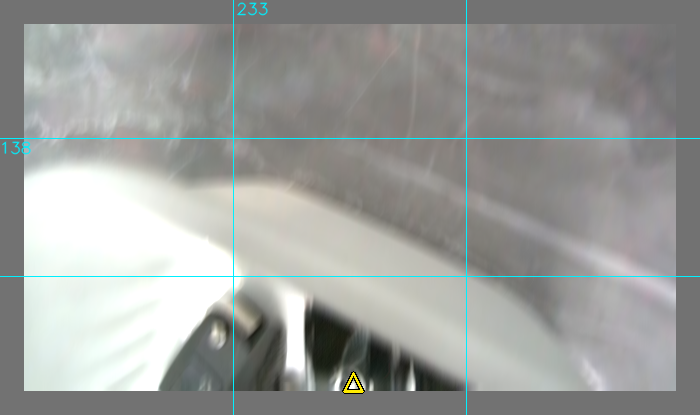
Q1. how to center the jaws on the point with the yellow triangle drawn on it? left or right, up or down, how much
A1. Lining the jaws up with the point with the yellow triangle drawn on it requires a translation of 0.4 centimeters right and 0.3 centimeters down.

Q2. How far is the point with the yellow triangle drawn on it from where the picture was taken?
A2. The range from the camera to the point with the yellow triangle drawn on it is 8.6 centimeters.

